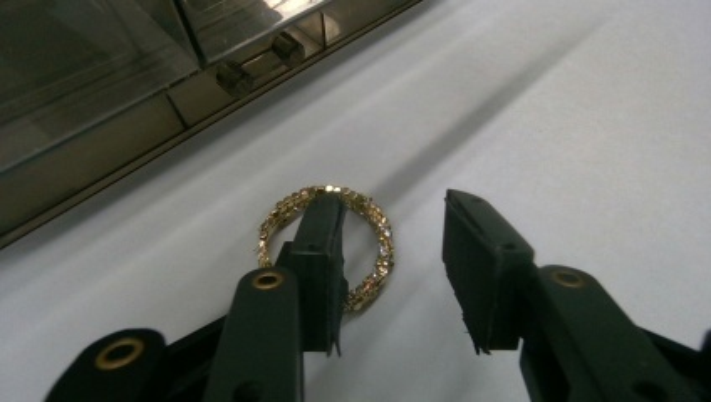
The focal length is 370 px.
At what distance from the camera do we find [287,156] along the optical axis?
5.68 inches

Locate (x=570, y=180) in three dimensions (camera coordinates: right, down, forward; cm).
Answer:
(8.2, -0.8, 13.9)

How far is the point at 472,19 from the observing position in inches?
7.39

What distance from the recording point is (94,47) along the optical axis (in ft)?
0.343

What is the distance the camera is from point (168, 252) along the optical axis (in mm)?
124

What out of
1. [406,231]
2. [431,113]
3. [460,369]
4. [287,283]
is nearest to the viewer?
[287,283]

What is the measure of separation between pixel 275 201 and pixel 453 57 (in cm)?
11.0

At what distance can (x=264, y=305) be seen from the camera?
6.2cm

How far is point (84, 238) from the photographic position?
12.6 cm

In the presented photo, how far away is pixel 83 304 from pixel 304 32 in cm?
12.8

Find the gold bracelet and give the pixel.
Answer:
[369,226]

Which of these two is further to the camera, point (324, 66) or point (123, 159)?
point (324, 66)

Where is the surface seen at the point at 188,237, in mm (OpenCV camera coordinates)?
(-58, 12, 127)

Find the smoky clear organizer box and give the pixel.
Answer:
(101, 109)

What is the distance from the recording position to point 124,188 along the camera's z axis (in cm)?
13.6

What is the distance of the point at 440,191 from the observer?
0.136 meters

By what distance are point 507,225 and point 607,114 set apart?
114 millimetres

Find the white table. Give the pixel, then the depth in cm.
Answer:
(587,126), 15.2 cm

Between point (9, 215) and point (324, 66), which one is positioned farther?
point (324, 66)

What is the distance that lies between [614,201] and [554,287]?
93 millimetres
